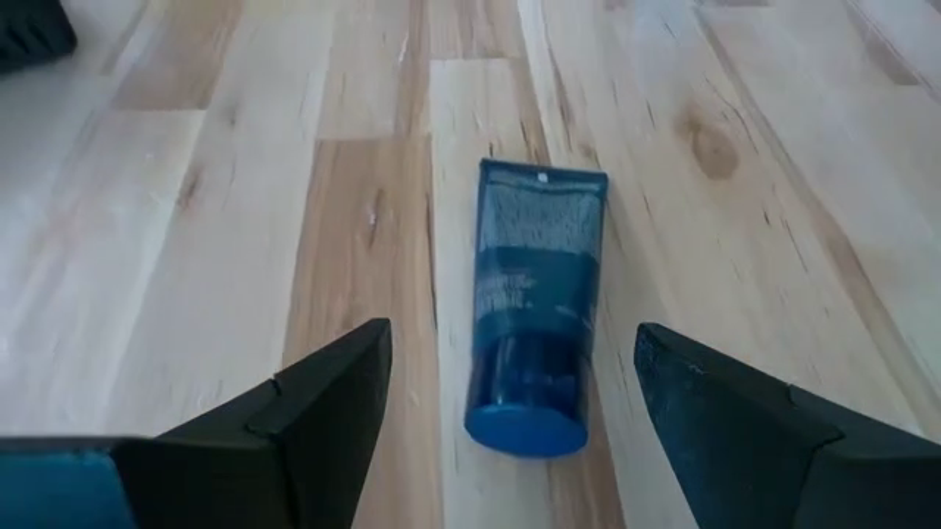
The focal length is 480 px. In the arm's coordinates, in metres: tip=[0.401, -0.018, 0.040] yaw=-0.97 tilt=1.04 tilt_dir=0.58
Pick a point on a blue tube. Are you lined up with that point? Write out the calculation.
Blue tube: pixel (532, 324)
Where the gripper would land if lowered vertically: (517, 352)
Error right in the image ≈ 0.004 m
Error up in the image ≈ 0.007 m
Image right, in the arm's axes = (cos(yaw), sin(yaw)) = (cos(-0.97), sin(-0.97)) = (0.565, -0.825)
Image up, in the arm's axes = (-sin(yaw), cos(yaw)) = (0.825, 0.565)
Move = error right × image right + error up × image up = 0.004 × (0.565, -0.825) + 0.007 × (0.825, 0.565) = (0.008, 0.001) m
Goal = tip + move = (0.401, -0.018) + (0.008, 0.001) = (0.409, -0.017) m
Distance to move = √(0.008² + 0.001²) = 0.008 m
Lined up (within 0.02 m)? 0.008 < 0.02, so yes
